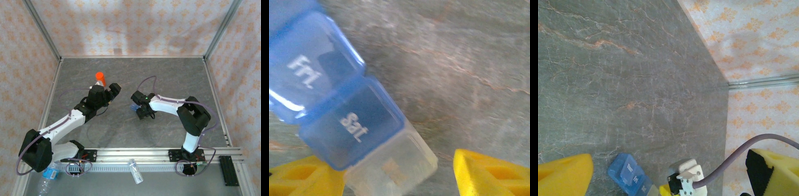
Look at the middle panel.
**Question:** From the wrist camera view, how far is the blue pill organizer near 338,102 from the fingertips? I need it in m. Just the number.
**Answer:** 0.051

